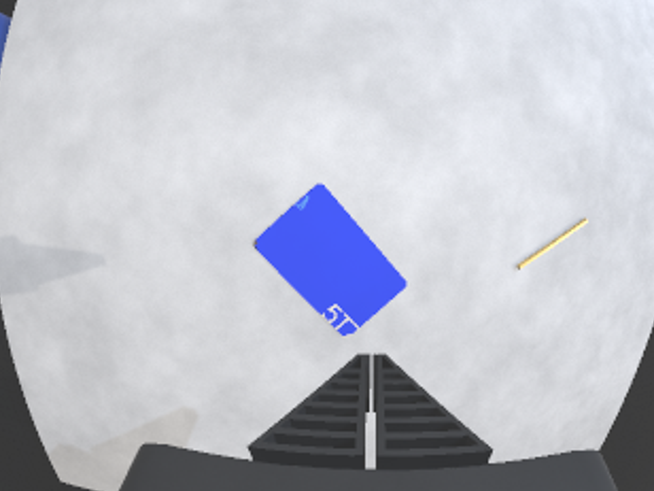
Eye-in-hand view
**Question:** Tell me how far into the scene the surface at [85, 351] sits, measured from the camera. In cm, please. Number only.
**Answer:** 21.2

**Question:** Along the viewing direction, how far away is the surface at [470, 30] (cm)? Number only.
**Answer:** 19.5

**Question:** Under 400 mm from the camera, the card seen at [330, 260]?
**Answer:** yes

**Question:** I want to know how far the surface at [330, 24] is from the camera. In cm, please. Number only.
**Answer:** 18.6

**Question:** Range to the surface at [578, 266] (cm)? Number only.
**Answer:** 24.5

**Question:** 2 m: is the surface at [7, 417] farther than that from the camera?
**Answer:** no

